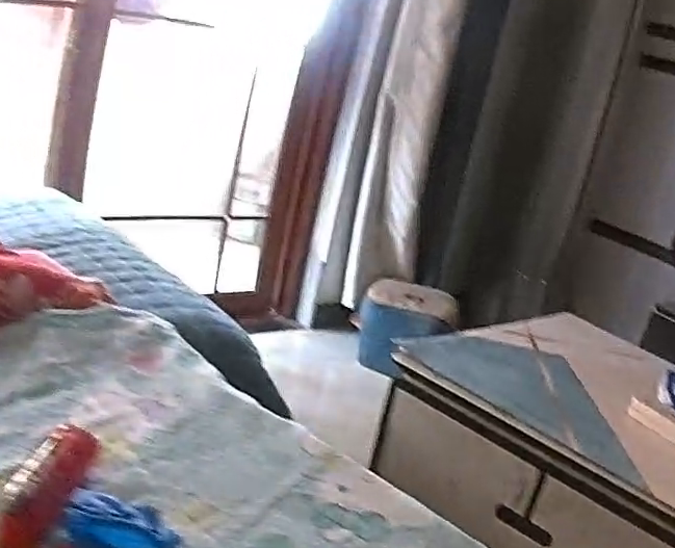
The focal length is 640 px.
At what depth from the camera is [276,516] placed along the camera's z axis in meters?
0.355

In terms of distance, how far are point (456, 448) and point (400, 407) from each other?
0.119m

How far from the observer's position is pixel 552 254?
2.302 metres

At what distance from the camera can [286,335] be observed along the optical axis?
217.7cm

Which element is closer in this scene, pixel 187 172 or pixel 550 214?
pixel 187 172

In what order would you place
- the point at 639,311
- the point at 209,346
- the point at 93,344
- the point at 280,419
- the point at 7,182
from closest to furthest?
the point at 280,419
the point at 93,344
the point at 209,346
the point at 7,182
the point at 639,311

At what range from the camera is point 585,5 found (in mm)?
2099

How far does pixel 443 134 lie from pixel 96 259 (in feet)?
4.567

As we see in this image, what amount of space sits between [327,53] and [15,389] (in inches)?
71.44

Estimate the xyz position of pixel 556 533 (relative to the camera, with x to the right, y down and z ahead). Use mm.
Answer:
(318, 370, 834)

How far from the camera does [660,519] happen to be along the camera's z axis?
0.714 metres

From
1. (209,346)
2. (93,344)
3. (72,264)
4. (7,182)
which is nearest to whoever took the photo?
(93,344)

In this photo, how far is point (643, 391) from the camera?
3.604ft

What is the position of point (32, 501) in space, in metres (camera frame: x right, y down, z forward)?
(-0.161, 0.108, 0.290)

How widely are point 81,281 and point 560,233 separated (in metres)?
1.998

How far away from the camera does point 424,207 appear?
84.10 inches

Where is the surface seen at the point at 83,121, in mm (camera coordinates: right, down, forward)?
(-680, -434, 1606)

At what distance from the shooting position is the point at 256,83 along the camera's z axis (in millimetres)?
1999

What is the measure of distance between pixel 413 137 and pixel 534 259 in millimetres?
712

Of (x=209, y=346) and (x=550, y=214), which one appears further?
(x=550, y=214)

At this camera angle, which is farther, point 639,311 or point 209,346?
point 639,311

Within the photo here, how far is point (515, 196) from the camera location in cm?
233.0

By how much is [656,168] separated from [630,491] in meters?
1.904
